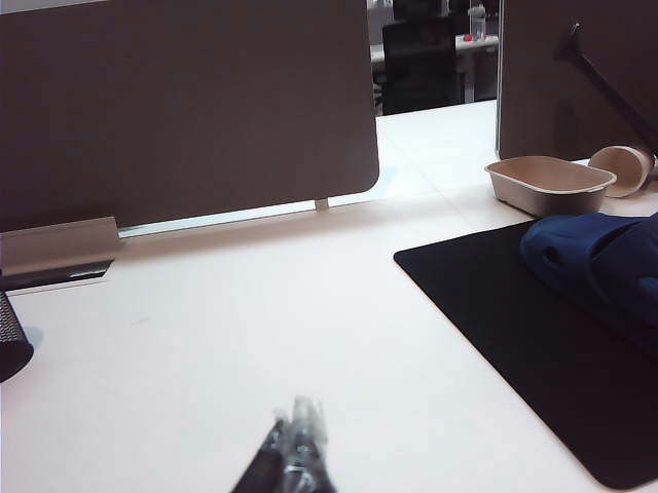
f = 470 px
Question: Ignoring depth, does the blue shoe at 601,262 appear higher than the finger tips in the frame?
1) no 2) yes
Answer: 2

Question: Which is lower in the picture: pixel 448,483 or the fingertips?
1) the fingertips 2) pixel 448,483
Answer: 2

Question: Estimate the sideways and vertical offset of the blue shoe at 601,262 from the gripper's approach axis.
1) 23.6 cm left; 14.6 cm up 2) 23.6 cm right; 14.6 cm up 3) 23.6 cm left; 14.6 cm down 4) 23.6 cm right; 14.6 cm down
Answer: 4

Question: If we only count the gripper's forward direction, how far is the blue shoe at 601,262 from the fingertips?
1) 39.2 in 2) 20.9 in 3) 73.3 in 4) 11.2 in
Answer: 4

